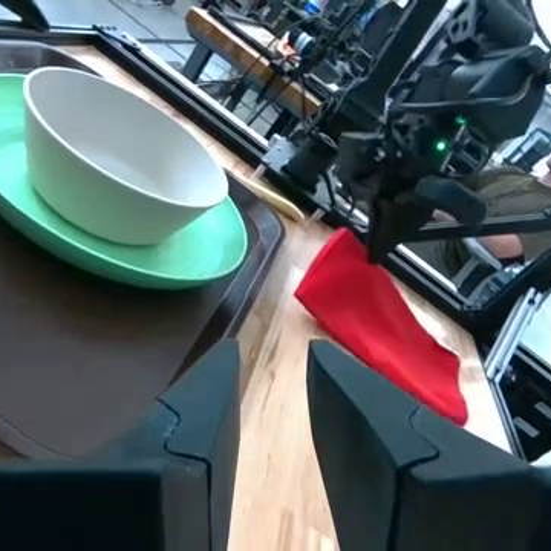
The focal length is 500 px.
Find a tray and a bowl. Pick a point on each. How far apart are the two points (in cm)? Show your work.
Tray: at (49, 349), depth ≈ 28.7 cm
Bowl: at (155, 166), depth ≈ 46.2 cm
Difference across the image ≈ 15.0 cm
Depth difference = 46.2 − 28.7 = 17.5 cm
Total distance = √(difference across the image² + depth difference²) = √(15.0² + 17.5²) = 23.0 cm
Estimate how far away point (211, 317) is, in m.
0.402
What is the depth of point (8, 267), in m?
0.316
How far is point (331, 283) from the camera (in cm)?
51.9
